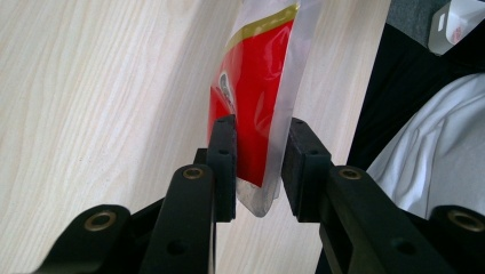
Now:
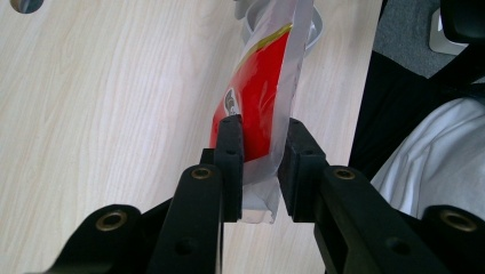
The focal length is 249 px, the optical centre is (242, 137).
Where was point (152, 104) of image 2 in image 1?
[128, 42]
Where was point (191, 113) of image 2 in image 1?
[174, 57]
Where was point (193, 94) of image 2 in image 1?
[179, 35]
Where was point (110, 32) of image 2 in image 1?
out of view
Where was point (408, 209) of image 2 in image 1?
[420, 186]
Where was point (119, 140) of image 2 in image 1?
[83, 82]
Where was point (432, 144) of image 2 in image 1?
[447, 118]
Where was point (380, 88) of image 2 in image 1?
[389, 59]
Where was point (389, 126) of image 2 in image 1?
[397, 100]
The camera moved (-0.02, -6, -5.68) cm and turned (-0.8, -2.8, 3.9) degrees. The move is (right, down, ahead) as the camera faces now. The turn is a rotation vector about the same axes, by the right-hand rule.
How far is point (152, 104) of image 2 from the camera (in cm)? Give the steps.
Same point in image 1: (128, 42)
Lens distortion: small
Corrected for the turn = (128, 42) rotated by (0.8, 2.8, -3.9) degrees = (136, 48)
Disparity in y = 48 − 104 = -56 px
Pixels from centre = 48 − 137 = -89 px
Depth = (focal length × move down − pixels from centre × move ahead) ÷ disparity = (249 × (-6) − (-89) × (-5.68)) ÷ (-56) = (-1494 − 505.52) ÷ (-56) = -1999.52 ÷ (-56) = 35.7 cm
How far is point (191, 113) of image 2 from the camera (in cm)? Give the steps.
Same point in image 1: (174, 57)
Lens distortion: small
Corrected for the turn = (174, 57) rotated by (0.8, 2.8, -3.9) degrees = (181, 59)
Disparity in y = 59 − 113 = -54 px
Pixels from centre = 59 − 137 = -78 px
Depth = (focal length × move down − pixels from centre × move ahead) ÷ disparity = (249 × (-6) − (-78) × (-5.68)) ÷ (-54) = (-1494 − 443.04) ÷ (-54) = -1937.04 ÷ (-54) = 35.9 cm
